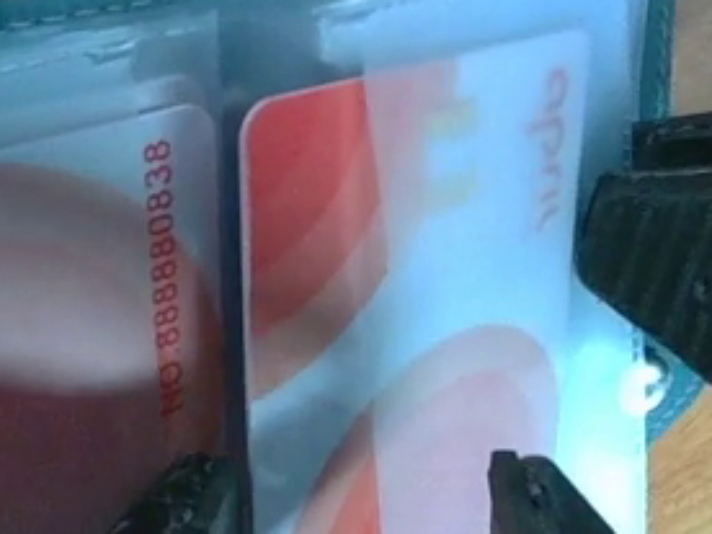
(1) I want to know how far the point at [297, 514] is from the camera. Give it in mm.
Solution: 104mm.
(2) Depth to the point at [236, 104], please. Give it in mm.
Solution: 87mm.
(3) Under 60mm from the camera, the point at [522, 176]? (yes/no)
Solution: No.
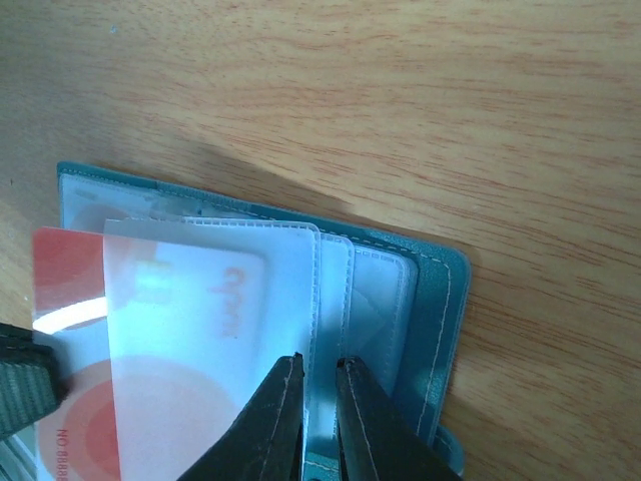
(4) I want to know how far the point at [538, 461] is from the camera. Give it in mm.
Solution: 80mm.
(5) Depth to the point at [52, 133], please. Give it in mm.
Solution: 167mm.
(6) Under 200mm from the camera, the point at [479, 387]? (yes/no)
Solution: Yes.
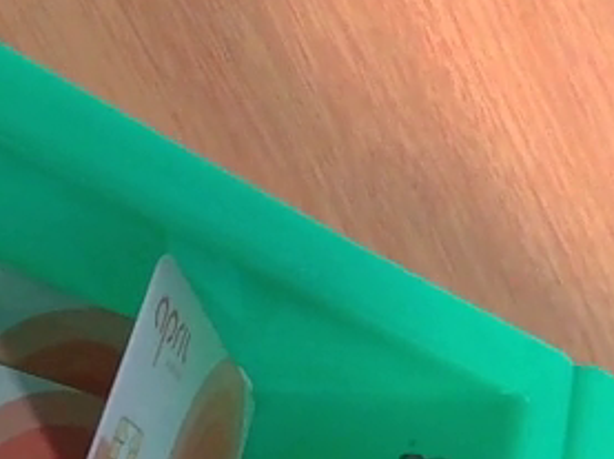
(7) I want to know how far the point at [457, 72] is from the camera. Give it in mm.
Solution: 259mm.
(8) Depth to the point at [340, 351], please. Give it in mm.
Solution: 140mm.
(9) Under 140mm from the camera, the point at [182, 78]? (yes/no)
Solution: No.
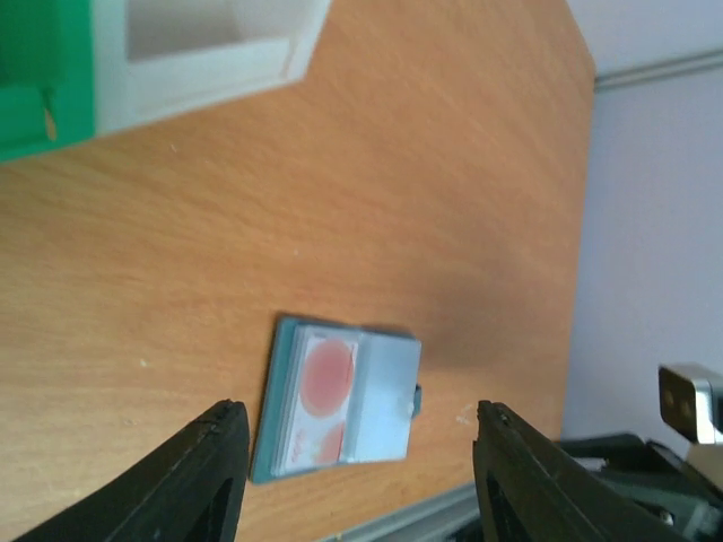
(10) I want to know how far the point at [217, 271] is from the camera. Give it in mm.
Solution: 250mm.
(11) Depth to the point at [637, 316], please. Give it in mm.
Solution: 739mm.
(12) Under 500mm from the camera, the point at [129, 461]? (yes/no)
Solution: Yes.
